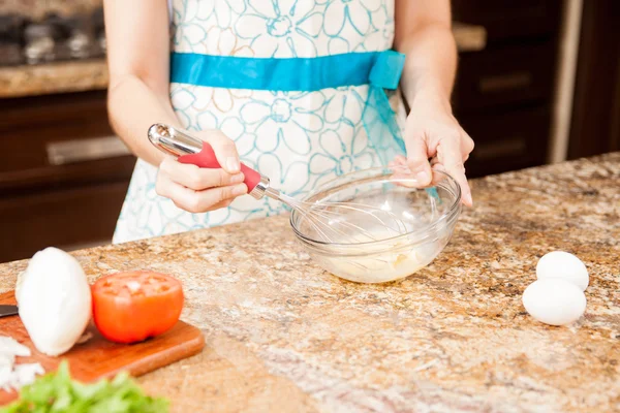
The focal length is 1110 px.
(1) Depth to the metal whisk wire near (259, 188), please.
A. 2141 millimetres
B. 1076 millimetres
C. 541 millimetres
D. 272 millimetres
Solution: B.
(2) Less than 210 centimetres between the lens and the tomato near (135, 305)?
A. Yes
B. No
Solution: A.
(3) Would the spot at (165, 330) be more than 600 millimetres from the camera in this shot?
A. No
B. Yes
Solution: B.
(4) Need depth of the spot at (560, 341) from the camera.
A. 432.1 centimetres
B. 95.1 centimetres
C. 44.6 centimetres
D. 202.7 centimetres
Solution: B.
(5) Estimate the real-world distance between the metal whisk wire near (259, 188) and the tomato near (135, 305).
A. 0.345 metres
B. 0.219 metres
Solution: B.
